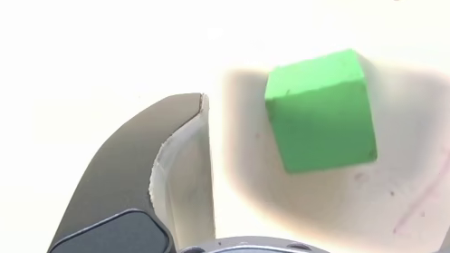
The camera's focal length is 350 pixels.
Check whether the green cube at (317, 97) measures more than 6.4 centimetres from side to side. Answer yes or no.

No

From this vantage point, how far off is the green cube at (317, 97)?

Approximately 5.5 inches

